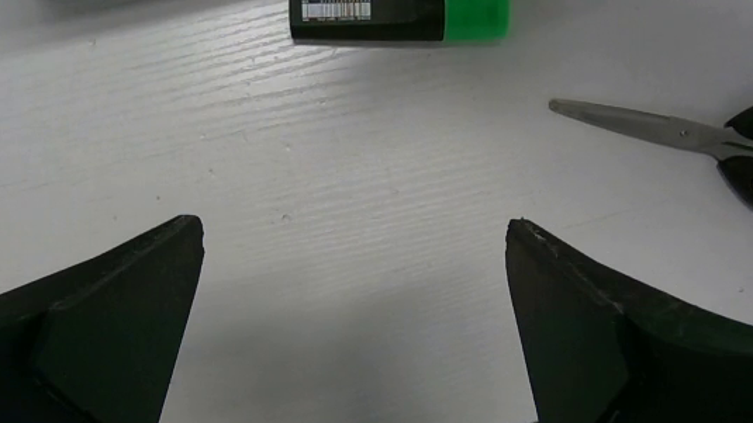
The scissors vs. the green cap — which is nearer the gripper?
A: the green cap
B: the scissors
A

